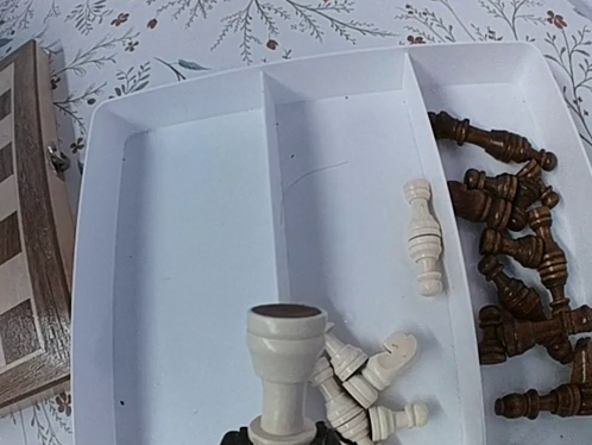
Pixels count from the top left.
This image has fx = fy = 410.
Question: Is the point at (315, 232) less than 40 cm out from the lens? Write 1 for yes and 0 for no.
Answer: 1

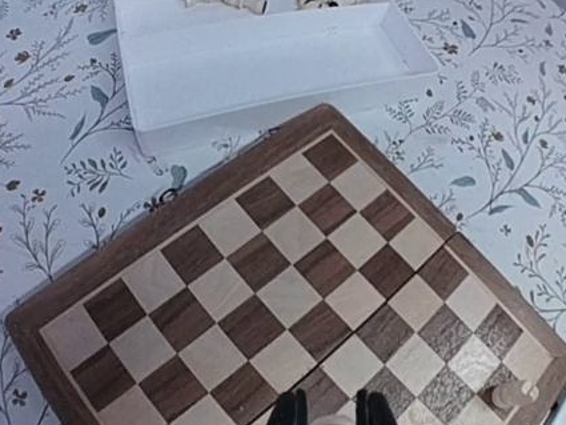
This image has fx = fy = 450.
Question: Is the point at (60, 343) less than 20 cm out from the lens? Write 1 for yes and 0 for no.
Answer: 0

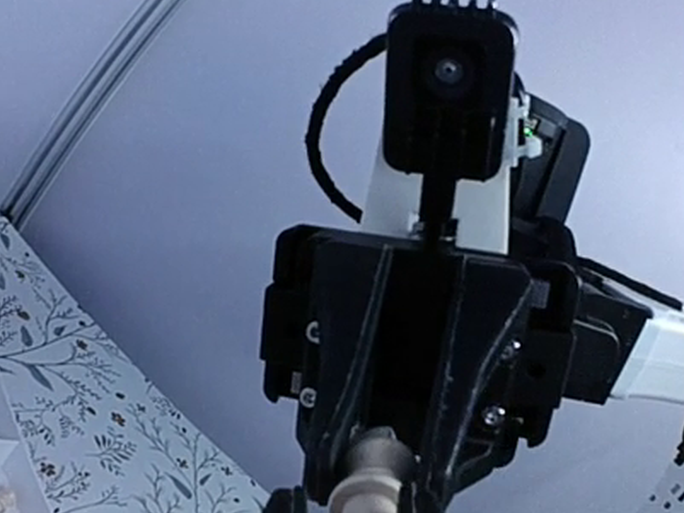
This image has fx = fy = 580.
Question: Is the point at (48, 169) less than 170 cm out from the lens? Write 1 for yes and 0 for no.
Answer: 1

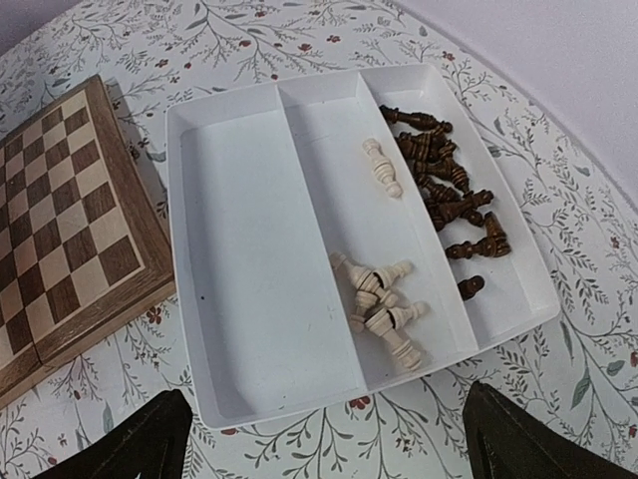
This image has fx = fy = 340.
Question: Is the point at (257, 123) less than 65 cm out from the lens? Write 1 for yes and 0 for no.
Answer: 1

